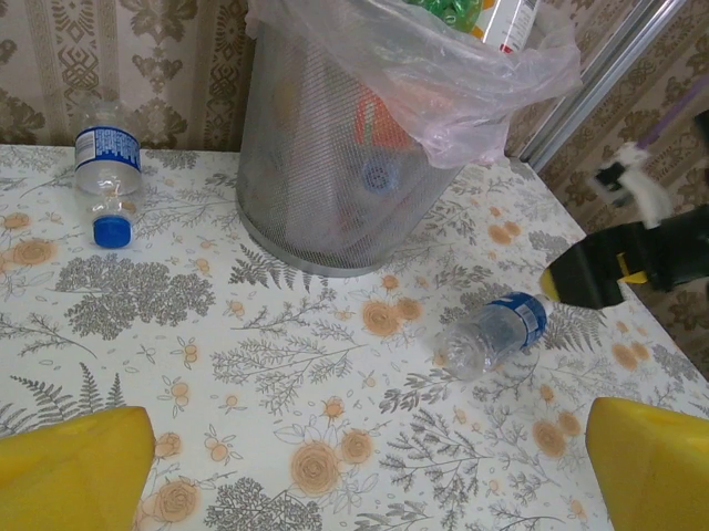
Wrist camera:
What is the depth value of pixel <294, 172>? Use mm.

roughly 387 mm

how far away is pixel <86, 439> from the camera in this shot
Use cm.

roughly 7.6 cm

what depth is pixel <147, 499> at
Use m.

roughly 0.299 m

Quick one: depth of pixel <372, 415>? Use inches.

roughly 15.8 in

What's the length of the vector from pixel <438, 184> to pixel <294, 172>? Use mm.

roughly 134 mm

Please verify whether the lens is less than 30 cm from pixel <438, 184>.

no

